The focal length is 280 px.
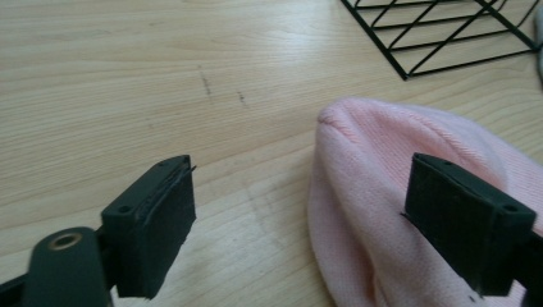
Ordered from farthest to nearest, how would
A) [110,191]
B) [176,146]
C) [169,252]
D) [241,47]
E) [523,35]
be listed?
[523,35], [241,47], [176,146], [110,191], [169,252]

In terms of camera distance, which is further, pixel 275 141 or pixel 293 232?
pixel 275 141

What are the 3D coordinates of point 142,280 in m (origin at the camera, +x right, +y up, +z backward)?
(-0.031, -0.031, -0.066)

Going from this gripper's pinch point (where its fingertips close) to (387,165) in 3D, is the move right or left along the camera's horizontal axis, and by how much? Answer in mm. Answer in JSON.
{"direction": "right", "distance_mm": 43}

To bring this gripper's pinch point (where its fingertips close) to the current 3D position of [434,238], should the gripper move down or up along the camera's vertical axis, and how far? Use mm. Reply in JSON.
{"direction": "down", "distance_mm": 20}

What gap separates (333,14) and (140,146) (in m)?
0.218

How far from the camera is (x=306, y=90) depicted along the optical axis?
0.211 meters

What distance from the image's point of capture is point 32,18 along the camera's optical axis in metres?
0.201

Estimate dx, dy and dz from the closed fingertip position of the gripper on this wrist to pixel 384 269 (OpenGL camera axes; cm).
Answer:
(3.0, -3.5, 1.4)

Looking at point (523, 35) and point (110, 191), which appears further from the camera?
point (523, 35)

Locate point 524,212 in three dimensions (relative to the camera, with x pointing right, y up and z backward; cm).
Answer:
(5.7, -1.3, -6.2)

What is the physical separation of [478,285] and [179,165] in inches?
3.47

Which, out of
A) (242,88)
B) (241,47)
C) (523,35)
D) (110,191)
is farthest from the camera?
(523,35)

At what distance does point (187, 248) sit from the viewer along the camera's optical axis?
140 mm

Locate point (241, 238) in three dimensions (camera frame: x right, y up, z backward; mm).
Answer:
(-16, -45, -147)

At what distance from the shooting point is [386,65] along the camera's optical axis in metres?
0.242

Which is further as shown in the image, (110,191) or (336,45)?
(336,45)

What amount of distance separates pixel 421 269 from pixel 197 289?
98mm

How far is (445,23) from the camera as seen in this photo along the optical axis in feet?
0.966

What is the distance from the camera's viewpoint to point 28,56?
0.184 meters

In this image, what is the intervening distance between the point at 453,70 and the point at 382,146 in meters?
0.188

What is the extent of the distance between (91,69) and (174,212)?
15.9 centimetres

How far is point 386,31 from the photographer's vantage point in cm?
26.8

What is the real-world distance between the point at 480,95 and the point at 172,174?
27.4 cm

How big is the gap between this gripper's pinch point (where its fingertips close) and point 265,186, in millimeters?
56

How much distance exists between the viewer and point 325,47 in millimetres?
240

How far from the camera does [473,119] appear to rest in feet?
0.738
